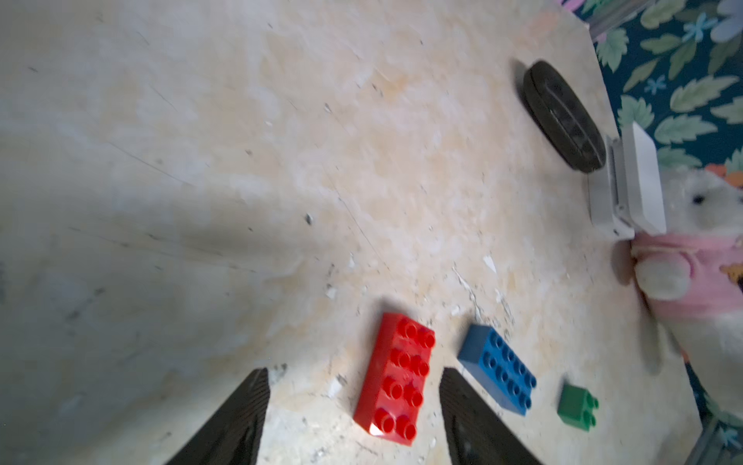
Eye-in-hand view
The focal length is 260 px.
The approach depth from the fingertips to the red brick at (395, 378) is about 4.0 centimeters.
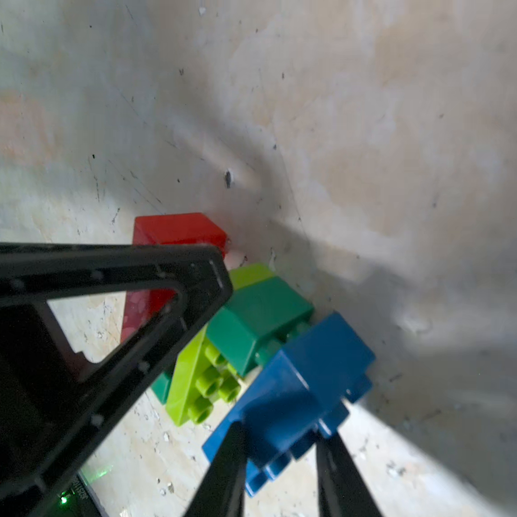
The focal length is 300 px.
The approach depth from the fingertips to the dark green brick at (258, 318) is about 1.5 centimeters.
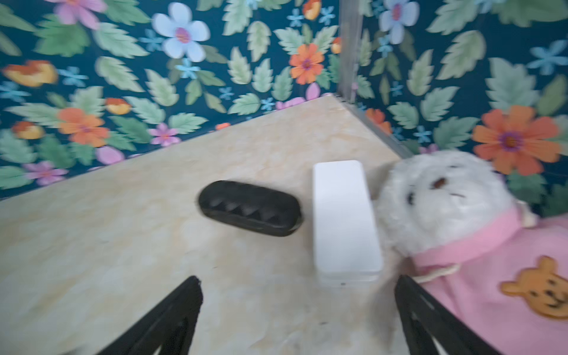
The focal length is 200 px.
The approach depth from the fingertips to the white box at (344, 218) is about 11.8 centimeters.
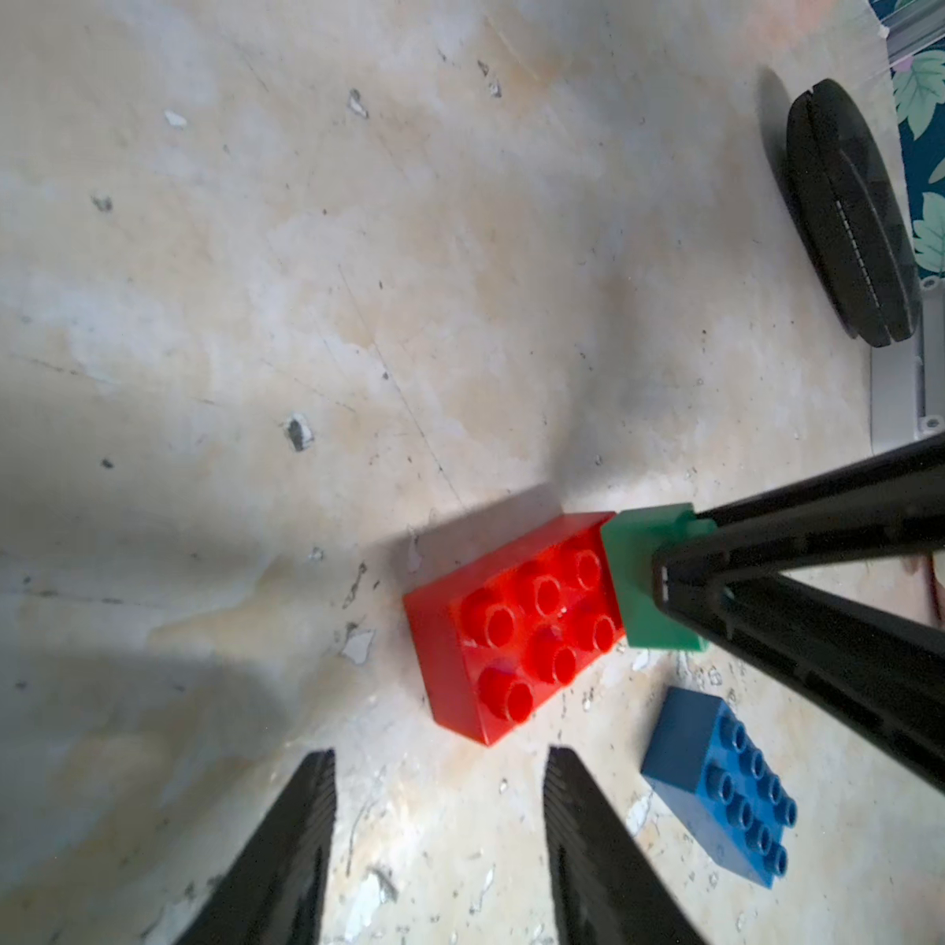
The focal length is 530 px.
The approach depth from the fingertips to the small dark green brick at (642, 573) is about 4.4 centimeters.
